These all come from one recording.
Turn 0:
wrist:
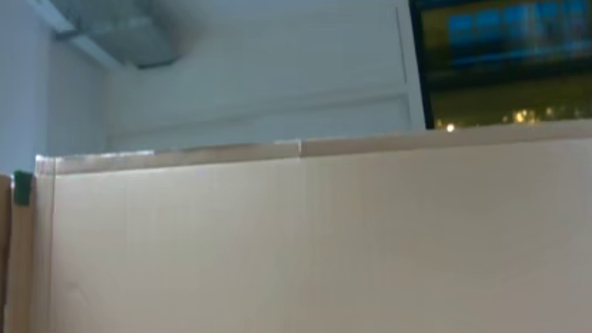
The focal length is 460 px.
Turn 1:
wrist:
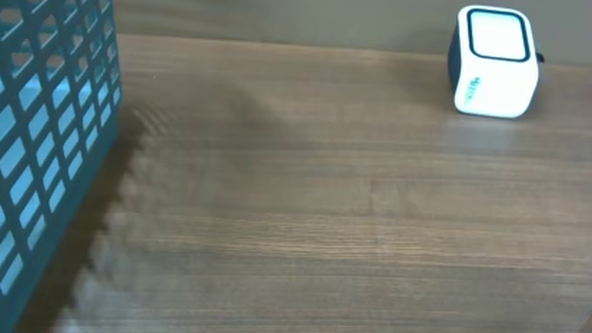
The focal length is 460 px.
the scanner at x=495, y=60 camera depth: 0.53m.
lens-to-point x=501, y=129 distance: 0.54m.
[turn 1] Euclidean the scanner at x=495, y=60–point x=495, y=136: 0.09m.
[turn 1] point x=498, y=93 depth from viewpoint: 0.54m.
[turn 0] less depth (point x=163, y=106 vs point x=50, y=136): Point x=50, y=136.
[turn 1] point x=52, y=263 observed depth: 0.36m.
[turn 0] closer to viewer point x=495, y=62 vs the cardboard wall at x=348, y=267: The cardboard wall at x=348, y=267.
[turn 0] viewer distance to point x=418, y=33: 2.81m.
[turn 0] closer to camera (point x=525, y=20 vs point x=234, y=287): Point x=234, y=287.
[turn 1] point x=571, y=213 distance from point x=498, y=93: 0.17m.
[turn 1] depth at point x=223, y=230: 0.40m.
